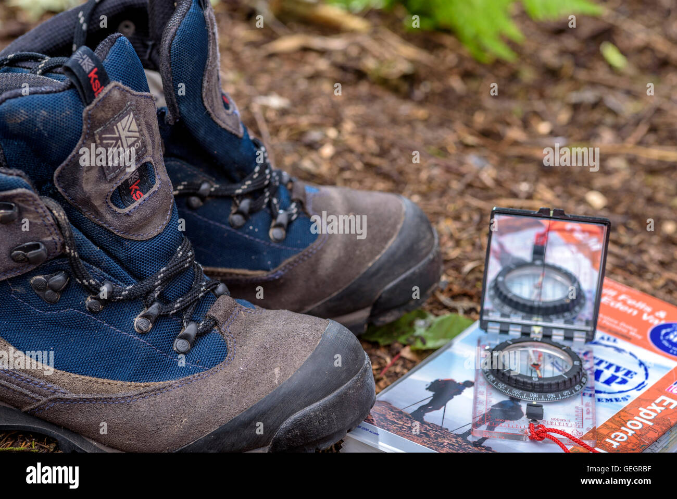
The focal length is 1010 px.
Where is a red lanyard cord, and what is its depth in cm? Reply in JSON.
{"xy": [544, 435], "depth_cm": 49.6}
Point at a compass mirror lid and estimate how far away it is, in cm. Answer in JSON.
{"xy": [543, 274], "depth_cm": 60.1}
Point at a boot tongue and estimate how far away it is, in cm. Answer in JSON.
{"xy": [116, 150], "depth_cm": 44.8}
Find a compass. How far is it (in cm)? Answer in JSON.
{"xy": [535, 370], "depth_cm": 53.7}
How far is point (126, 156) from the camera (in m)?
0.45
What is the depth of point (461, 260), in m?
0.68
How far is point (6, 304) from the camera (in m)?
0.45
